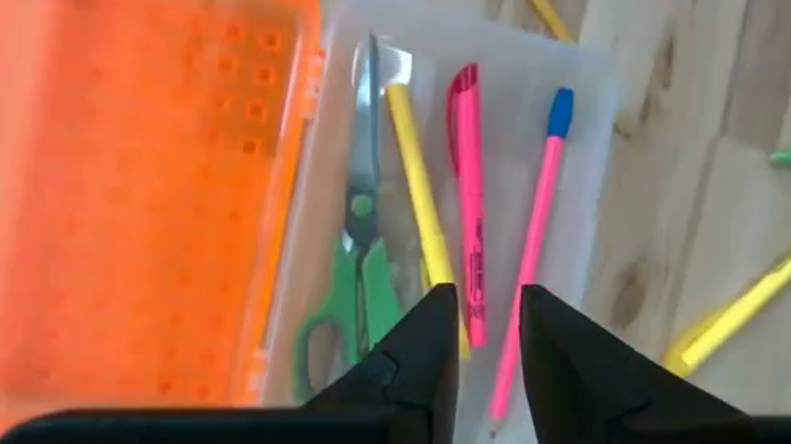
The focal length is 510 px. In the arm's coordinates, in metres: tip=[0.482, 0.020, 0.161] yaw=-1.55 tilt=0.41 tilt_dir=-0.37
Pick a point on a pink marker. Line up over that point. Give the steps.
Pink marker: pixel (466, 171)
Going straight down, the gripper lands at: (424, 270)
Error right in the image ≈ 0.020 m
Error up in the image ≈ 0.048 m
Image right, in the arm's axes = (cos(yaw), sin(yaw)) = (cos(-1.55), sin(-1.55)) = (0.021, -1.000)
Image up, in the arm's axes = (-sin(yaw), cos(yaw)) = (1.000, 0.021)
Move = error right × image right + error up × image up = 0.020 × (0.021, -1.000) + 0.048 × (1.000, 0.021) = (0.048, -0.019) m
Goal = tip + move = (0.482, 0.020) + (0.048, -0.019) = (0.530, 0.001) m
Length of the move = √(0.048² + (-0.019)²) = 0.052 m
Lined up to begin with (within 0.02 m)? 0.052 ≥ 0.02, so no
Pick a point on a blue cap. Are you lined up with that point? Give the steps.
Blue cap: pixel (561, 112)
Going straight down, the gripper lands at: (424, 270)
Error right in the image ≈ 0.068 m
Error up in the image ≈ 0.078 m
Image right, in the arm's axes = (cos(yaw), sin(yaw)) = (cos(-1.55), sin(-1.55)) = (0.021, -1.000)
Image up, in the arm's axes = (-sin(yaw), cos(yaw)) = (1.000, 0.021)
Move = error right × image right + error up × image up = 0.068 × (0.021, -1.000) + 0.078 × (1.000, 0.021) = (0.079, -0.066) m
Goal = tip + move = (0.482, 0.020) + (0.079, -0.066) = (0.561, -0.046) m
Length of the move = √(0.079² + (-0.066)²) = 0.103 m
Lined up (within 0.02 m)? 0.103 ≥ 0.02, so no
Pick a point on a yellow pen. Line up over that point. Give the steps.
Yellow pen: pixel (412, 171)
Going straight down, the gripper lands at: (424, 270)
Error right in the image ≈ -0.006 m
Error up in the image ≈ 0.047 m
Image right, in the arm's axes = (cos(yaw), sin(yaw)) = (cos(-1.55), sin(-1.55)) = (0.021, -1.000)
Image up, in the arm's axes = (-sin(yaw), cos(yaw)) = (1.000, 0.021)
Move = error right × image right + error up × image up = -0.006 × (0.021, -1.000) + 0.047 × (1.000, 0.021) = (0.047, 0.007) m
Goal = tip + move = (0.482, 0.020) + (0.047, 0.007) = (0.529, 0.027) m
Length of the move = √(0.047² + 0.007²) = 0.048 m
Lined up to begin with (within 0.02 m)? 0.048 ≥ 0.02, so no
